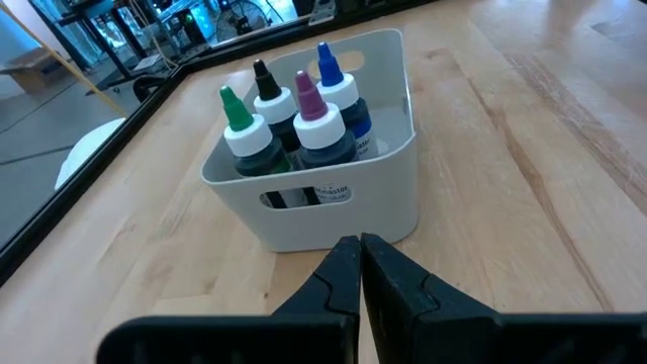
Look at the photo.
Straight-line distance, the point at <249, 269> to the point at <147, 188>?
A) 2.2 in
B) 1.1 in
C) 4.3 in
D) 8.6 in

D

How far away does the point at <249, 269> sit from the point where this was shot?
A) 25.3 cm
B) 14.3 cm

A

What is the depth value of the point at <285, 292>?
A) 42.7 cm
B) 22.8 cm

B

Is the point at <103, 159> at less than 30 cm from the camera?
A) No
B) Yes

A

